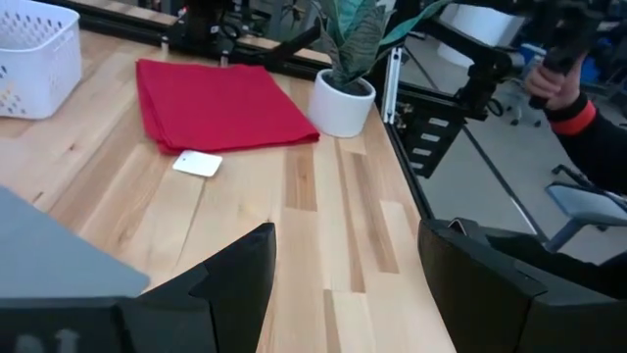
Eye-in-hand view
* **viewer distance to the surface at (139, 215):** 30.6cm
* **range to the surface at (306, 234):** 34.3cm
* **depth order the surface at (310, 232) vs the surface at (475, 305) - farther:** the surface at (310, 232)
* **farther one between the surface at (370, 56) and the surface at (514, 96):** the surface at (514, 96)
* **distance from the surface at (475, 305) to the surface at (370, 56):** 41.5cm
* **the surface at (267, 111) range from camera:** 50.0cm
